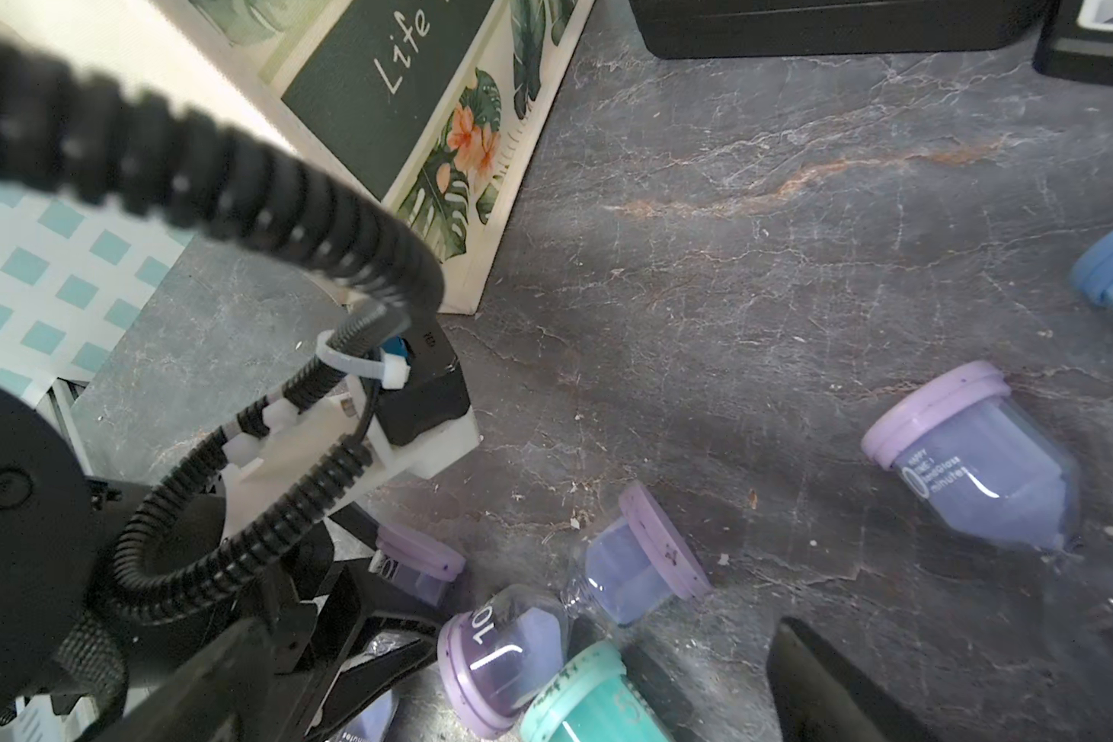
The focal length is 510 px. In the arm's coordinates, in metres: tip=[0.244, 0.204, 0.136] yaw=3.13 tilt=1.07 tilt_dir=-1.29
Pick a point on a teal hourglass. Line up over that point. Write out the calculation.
Teal hourglass: at (599, 740)
Spot straight below the gripper: (679, 679)
Gap right in the picture ≈ -0.021 m
Gap up in the picture ≈ -0.016 m
Picture right, in the arm's axes = (cos(yaw), sin(yaw)) = (cos(3.13), sin(3.13)) = (-1.000, 0.012)
Picture up, in the arm's axes = (-sin(yaw), cos(yaw)) = (-0.012, -1.000)
Move = gap right · picture right + gap up · picture up = -0.021 · (-1.000, 0.012) + (-0.016) · (-0.012, -1.000) = (0.021, 0.016) m
Target = tip + move = (0.244, 0.204) + (0.021, 0.016) = (0.265, 0.220) m
Length of the move = √(0.021² + 0.016²) = 0.026 m
Already lined up (within 0.02 m)? 0.026 ≥ 0.02, so no
